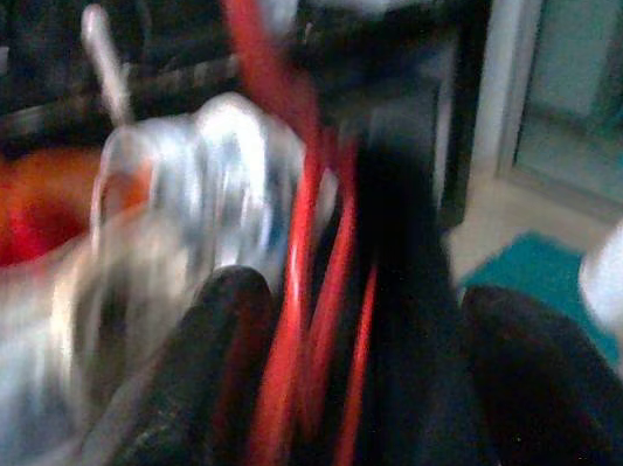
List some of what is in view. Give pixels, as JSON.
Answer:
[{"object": "red hanger", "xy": [291, 314]}]

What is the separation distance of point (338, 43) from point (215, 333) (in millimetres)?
827

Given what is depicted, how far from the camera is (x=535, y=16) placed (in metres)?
1.038

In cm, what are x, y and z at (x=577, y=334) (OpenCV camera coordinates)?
(4.3, 1.6, 7.4)

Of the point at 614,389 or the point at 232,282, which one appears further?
the point at 232,282

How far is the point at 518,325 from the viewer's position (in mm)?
77

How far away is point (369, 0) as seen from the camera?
851 mm

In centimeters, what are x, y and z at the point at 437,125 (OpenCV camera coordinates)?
(27.3, -23.2, 102.3)

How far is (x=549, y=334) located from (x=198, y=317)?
0.056m

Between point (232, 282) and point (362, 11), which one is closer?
point (232, 282)

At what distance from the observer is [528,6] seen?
1.016m

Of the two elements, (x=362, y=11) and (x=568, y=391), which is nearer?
(x=568, y=391)

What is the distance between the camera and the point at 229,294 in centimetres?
8.3

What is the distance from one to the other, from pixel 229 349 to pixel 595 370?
5.3 centimetres

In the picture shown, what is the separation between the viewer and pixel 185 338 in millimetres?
73

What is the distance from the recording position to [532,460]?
70mm

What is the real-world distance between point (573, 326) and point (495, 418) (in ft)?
0.067

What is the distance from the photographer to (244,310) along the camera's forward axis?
8.1 cm
